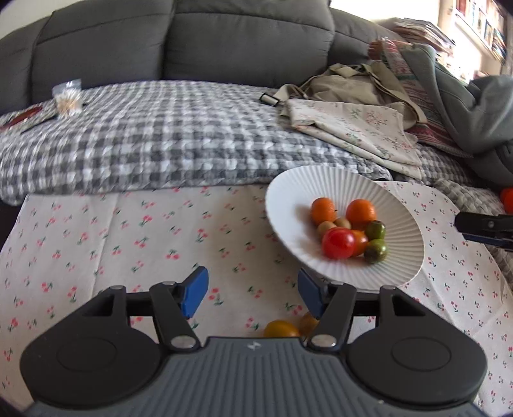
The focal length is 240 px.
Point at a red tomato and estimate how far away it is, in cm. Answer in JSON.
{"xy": [339, 242], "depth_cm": 23.4}
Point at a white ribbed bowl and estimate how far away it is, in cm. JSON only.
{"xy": [291, 194], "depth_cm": 30.9}
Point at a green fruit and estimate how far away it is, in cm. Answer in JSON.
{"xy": [376, 249], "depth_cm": 23.9}
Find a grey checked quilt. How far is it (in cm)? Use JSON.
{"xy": [147, 133], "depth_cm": 32.8}
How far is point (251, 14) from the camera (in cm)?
61.0
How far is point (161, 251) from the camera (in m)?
0.250
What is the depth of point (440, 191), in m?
0.410
